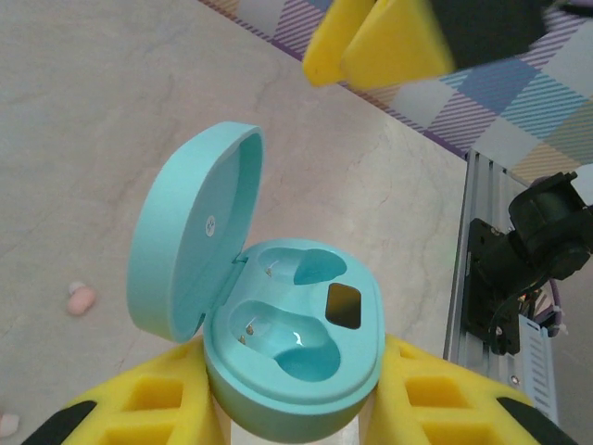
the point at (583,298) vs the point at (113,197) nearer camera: The point at (113,197).
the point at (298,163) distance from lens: 48 cm.
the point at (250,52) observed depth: 62 cm.
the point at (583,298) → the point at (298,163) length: 46 cm.
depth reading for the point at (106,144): 39 cm.
